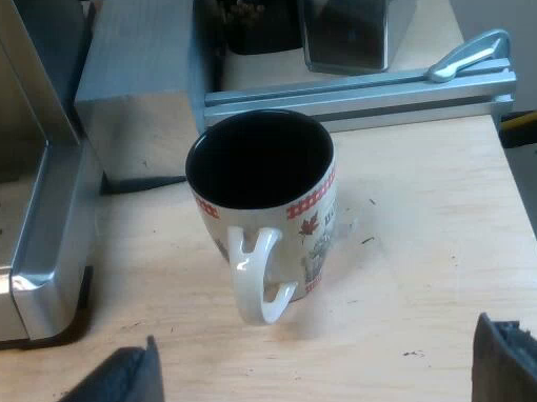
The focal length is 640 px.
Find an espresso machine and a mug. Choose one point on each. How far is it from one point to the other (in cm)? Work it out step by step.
Espresso machine: at (31, 173), depth: about 45.1 cm
Mug: at (260, 167), depth: about 41.7 cm
Gap in the image plane: about 16.2 cm
Depth gap = 45.1 - 41.7 = 3.4 cm
Distance = sqrt(gap in the image plane^2 + depth gap^2) = sqrt(16.2^2 + 3.4^2) = 16.6 cm
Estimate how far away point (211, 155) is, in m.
0.39
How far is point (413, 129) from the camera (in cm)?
53.3
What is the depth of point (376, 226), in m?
0.46
